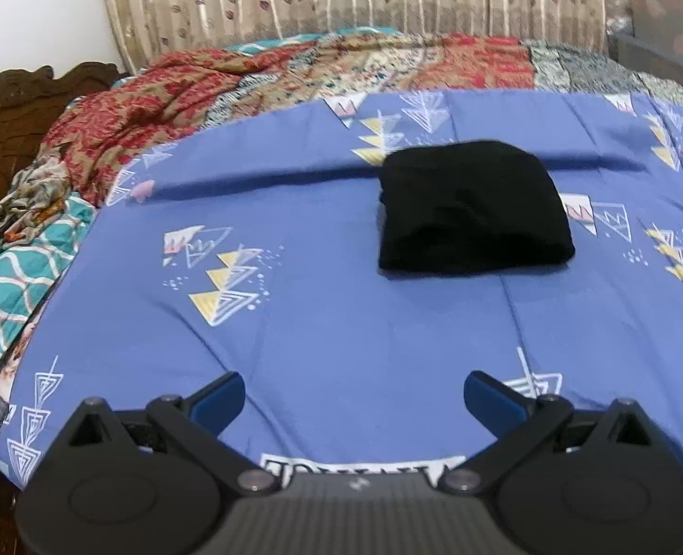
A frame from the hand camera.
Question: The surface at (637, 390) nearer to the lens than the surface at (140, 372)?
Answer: Yes.

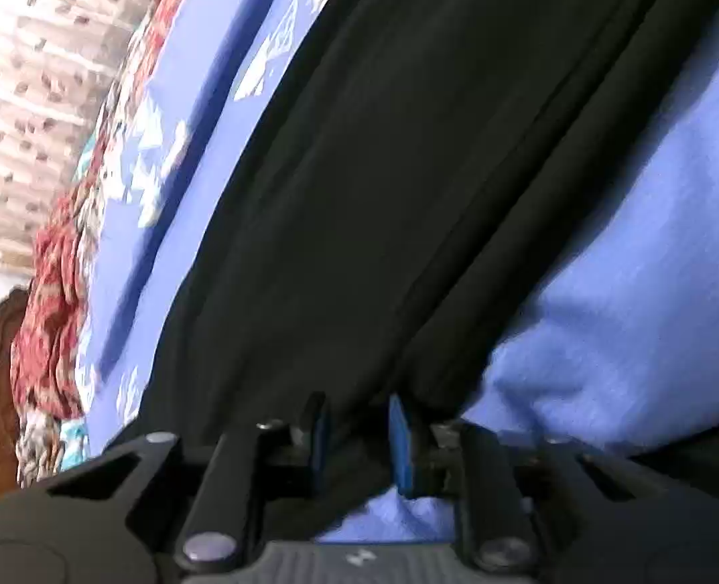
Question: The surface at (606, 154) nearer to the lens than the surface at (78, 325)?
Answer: Yes.

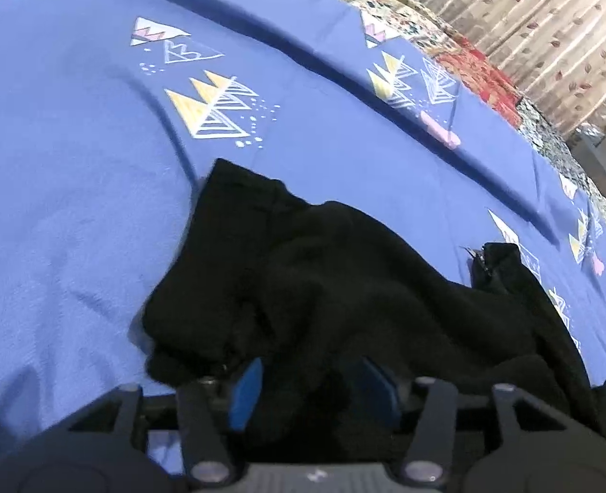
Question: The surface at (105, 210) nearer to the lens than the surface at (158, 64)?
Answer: Yes.

